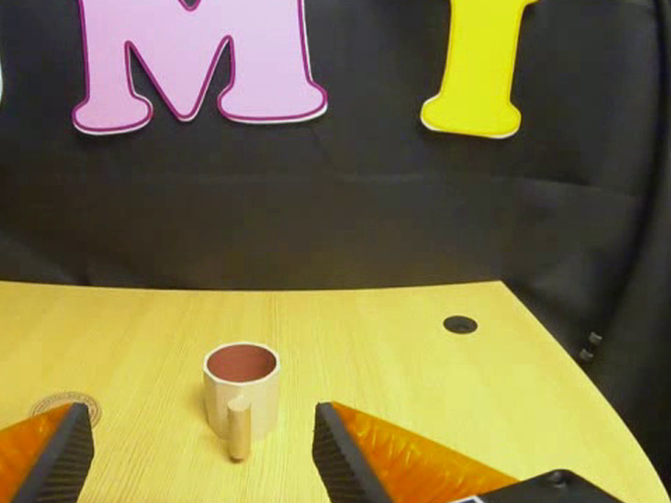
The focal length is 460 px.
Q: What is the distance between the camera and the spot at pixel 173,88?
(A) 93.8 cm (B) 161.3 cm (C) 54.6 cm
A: C
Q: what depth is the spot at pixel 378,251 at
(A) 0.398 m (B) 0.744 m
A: B
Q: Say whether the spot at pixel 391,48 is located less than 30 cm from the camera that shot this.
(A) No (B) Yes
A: A
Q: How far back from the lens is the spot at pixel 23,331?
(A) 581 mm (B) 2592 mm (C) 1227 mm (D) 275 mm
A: A
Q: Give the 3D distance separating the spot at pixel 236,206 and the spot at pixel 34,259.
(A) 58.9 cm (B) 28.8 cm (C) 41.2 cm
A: C
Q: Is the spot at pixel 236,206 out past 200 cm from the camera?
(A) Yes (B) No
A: B
